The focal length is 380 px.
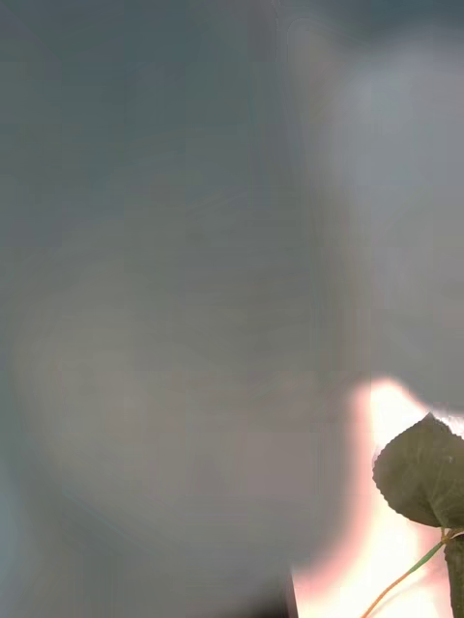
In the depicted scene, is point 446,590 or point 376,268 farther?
point 376,268

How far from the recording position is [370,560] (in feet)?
1.274

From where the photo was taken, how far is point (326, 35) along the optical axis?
1.438 feet

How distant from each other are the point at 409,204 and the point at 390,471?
30.6 centimetres

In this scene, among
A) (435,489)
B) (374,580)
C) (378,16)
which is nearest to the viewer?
(435,489)

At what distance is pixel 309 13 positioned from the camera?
17.05 inches

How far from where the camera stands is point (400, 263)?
17.53 inches

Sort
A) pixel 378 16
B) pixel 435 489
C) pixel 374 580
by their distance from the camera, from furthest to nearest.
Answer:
pixel 378 16, pixel 374 580, pixel 435 489

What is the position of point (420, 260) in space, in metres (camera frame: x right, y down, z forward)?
(0.230, -0.060, 0.449)

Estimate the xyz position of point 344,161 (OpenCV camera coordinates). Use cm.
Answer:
(13.8, -17.5, 44.4)

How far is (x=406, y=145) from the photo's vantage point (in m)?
0.452

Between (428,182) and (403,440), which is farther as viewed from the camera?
(428,182)

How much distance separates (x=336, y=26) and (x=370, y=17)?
0.043m

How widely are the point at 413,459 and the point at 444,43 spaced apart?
469 mm

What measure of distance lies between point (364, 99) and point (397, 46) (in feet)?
0.247

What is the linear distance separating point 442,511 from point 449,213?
330mm

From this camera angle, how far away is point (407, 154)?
0.452m

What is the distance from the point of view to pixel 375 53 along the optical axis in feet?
1.481

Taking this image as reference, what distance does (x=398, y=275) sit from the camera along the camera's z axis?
0.443 m

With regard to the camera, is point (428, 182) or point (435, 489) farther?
point (428, 182)

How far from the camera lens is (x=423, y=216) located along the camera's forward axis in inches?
17.80

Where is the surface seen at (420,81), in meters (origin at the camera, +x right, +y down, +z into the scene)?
(0.231, -0.275, 0.451)

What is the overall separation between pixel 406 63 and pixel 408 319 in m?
0.309
